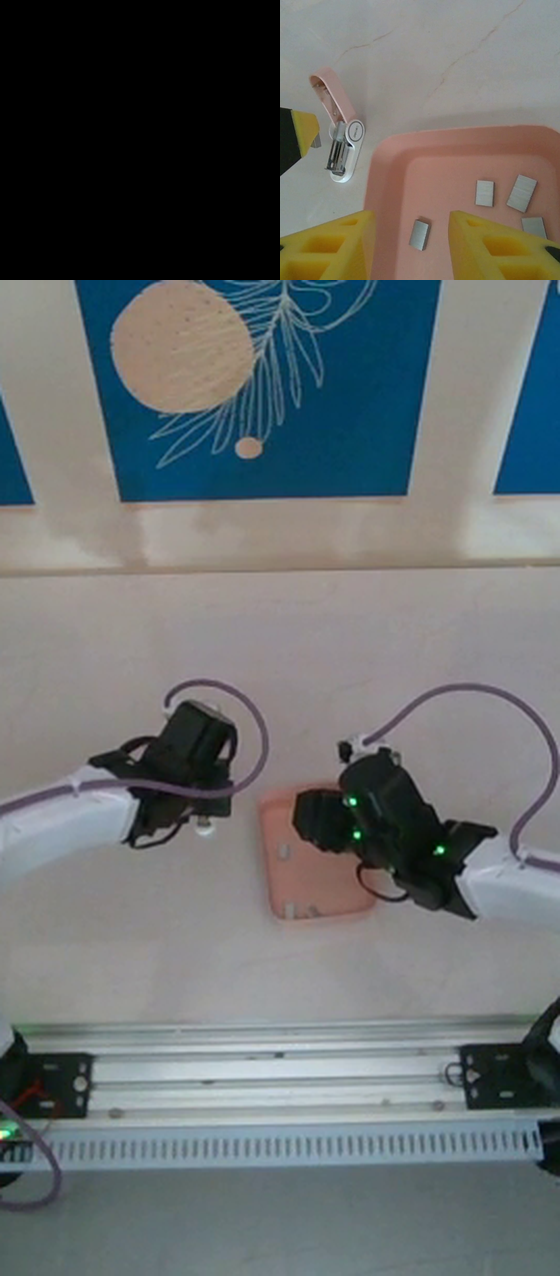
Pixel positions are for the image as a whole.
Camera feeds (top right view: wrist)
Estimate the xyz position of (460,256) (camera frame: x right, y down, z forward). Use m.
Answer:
(0.013, 0.038, 0.076)

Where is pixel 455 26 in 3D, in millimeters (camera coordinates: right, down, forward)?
(36, -115, 233)

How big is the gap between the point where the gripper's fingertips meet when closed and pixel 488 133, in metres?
0.08

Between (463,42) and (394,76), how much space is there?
7.8cm

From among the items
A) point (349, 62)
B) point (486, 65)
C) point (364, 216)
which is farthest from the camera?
point (349, 62)

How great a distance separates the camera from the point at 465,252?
69 millimetres

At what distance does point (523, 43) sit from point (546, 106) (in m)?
0.06

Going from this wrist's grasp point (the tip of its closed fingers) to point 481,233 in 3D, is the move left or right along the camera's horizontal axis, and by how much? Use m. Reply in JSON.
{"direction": "right", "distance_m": 0.022}

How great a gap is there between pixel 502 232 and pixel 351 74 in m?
0.26

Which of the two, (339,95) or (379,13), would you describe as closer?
(339,95)

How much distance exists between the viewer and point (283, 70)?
36.6 cm

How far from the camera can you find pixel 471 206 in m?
0.17

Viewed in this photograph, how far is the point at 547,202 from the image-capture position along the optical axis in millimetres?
151

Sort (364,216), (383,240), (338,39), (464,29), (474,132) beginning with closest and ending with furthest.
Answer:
(364,216)
(474,132)
(383,240)
(464,29)
(338,39)

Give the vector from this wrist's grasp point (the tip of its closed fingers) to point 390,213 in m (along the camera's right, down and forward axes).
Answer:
(-0.021, 0.027, 0.094)

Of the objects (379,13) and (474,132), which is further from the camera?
(379,13)

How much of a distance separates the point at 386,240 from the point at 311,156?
0.15 metres

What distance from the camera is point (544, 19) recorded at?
0.635ft

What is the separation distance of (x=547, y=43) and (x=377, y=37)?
189mm

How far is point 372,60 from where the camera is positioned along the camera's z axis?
0.896 ft

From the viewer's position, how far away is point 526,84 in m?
0.18

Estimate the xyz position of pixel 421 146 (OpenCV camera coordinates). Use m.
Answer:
(0.001, 0.005, 0.181)

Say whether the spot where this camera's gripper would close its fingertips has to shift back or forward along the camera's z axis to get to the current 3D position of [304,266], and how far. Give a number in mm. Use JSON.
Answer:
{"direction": "back", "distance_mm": 37}

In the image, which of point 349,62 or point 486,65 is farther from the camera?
point 349,62

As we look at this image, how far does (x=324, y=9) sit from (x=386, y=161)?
322 millimetres

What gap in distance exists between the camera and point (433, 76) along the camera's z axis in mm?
226

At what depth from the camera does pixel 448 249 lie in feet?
0.56
